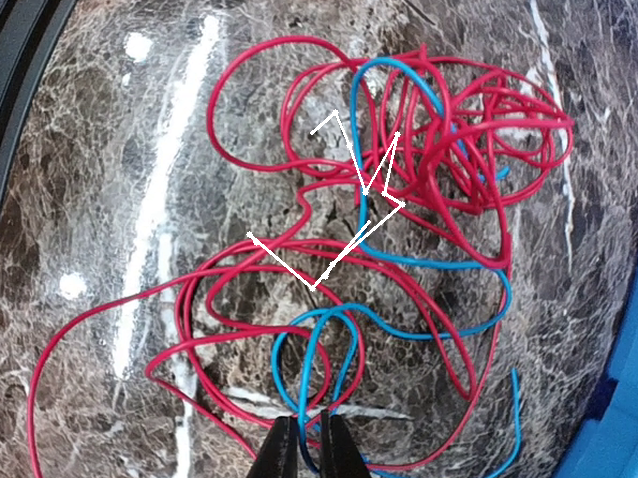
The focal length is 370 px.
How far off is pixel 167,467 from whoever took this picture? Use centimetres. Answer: 11.8 centimetres or so.
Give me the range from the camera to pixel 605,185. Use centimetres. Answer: It's 14.4 centimetres away.
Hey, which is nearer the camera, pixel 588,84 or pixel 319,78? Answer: It looks like pixel 319,78 is nearer.
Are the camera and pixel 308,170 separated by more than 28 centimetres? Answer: Nope
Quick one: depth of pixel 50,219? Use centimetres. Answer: Around 11.3 centimetres.
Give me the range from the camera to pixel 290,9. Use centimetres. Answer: Pixel 290,9 sits about 12.4 centimetres away.
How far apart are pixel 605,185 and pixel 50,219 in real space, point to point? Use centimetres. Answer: I'd say 24.6 centimetres.
